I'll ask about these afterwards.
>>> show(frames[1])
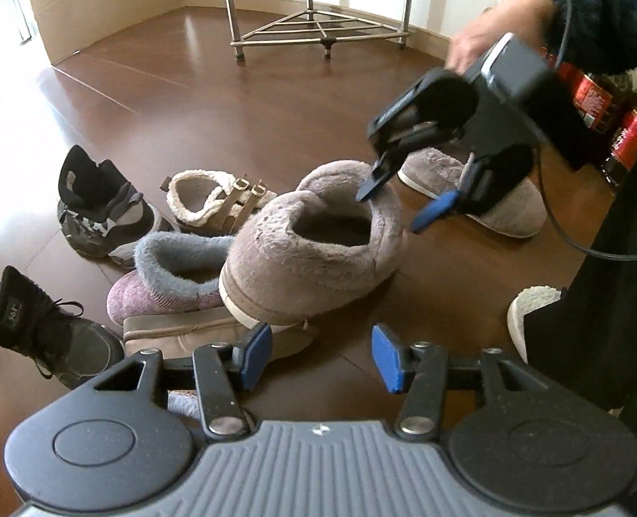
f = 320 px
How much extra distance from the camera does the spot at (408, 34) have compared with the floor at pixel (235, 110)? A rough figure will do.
approximately 4 in
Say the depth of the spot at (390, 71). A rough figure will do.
approximately 29 in
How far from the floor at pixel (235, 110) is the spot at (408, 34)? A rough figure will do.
approximately 22 in
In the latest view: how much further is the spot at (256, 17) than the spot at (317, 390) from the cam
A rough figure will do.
approximately 23 in
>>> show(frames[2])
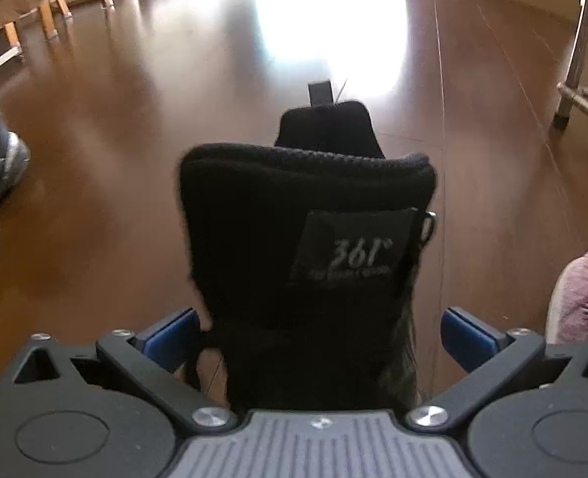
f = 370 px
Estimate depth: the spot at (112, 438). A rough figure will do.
approximately 2 in
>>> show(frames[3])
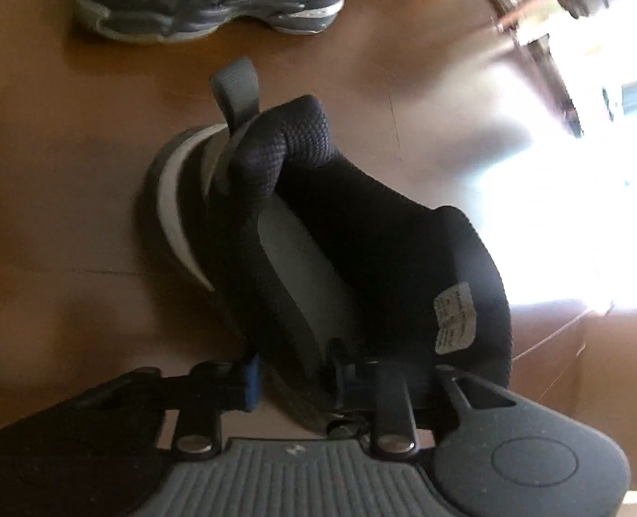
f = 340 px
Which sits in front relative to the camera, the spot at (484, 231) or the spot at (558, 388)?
the spot at (484, 231)
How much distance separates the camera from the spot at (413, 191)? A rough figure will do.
approximately 15 in
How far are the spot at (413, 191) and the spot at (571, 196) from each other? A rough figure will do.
approximately 55 in
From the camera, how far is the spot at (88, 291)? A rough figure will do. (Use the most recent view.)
approximately 7 in
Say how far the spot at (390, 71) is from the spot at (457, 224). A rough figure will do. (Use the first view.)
approximately 19 in
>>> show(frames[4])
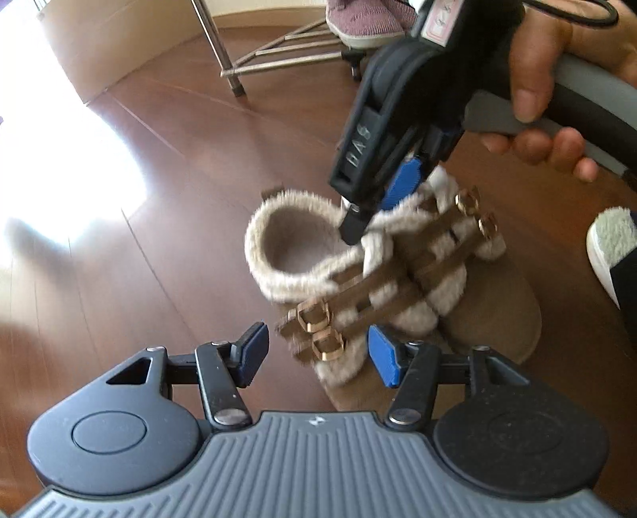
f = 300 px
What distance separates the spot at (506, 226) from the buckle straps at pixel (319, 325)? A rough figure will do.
approximately 9 in
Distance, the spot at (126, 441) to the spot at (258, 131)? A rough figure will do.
approximately 17 in
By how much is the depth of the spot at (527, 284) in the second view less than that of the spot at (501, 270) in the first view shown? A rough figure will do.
7 in
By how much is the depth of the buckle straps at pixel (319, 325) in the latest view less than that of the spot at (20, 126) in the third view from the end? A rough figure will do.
16 in
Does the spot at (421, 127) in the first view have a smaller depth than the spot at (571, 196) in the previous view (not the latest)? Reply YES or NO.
YES
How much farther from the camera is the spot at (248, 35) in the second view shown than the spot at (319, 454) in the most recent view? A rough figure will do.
25 in
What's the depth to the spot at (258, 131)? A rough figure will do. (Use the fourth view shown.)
approximately 16 in
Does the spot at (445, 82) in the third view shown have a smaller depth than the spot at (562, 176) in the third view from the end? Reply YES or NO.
NO
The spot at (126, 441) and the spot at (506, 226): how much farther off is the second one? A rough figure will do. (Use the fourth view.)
approximately 9 in
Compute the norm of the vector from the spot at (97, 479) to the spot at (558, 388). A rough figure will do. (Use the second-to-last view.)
approximately 45 in
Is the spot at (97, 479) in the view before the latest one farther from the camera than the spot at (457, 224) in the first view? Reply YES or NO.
NO
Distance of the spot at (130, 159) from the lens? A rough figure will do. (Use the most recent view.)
approximately 18 in
